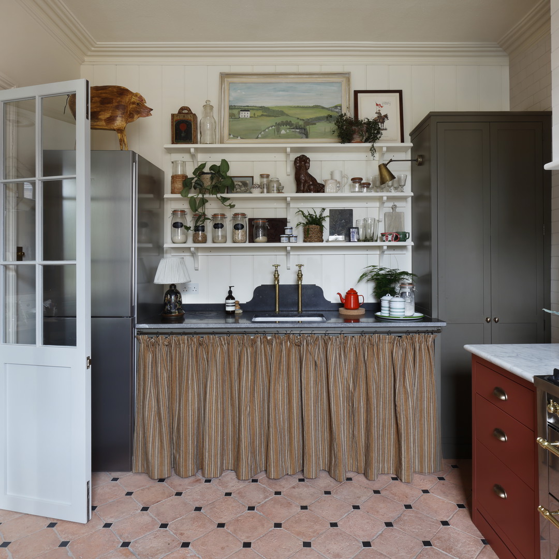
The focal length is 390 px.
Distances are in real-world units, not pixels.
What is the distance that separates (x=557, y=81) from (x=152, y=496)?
3027 millimetres

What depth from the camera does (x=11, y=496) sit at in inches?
85.0

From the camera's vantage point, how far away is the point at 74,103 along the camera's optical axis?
2051mm

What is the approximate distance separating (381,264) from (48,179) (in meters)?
2.41

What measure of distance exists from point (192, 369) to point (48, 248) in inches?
43.4

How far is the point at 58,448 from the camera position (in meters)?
2.08

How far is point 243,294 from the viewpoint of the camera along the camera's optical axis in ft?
10.5

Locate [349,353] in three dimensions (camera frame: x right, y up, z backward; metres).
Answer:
(0.45, -0.48, -2.49)

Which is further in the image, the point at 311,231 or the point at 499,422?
the point at 311,231

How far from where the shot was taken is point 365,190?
304 cm

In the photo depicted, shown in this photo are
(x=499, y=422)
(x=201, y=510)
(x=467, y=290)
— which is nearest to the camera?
(x=499, y=422)

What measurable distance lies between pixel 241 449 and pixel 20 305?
1566 mm

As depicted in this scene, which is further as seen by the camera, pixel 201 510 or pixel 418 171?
pixel 418 171

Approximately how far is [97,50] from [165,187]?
1.24 m

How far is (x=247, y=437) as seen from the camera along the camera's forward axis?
97.8 inches

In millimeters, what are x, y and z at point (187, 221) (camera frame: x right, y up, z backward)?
(-754, 471, -3162)

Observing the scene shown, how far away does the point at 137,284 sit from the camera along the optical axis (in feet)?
8.46

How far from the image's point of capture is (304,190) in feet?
9.95

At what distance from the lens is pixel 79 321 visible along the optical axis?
203 centimetres

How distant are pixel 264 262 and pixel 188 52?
1.83 metres

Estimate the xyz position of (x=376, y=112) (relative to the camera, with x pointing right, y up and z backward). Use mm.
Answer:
(801, 1375, -3180)

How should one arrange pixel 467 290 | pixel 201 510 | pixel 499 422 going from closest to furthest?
pixel 499 422 → pixel 201 510 → pixel 467 290

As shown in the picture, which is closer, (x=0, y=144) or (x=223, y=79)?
(x=0, y=144)
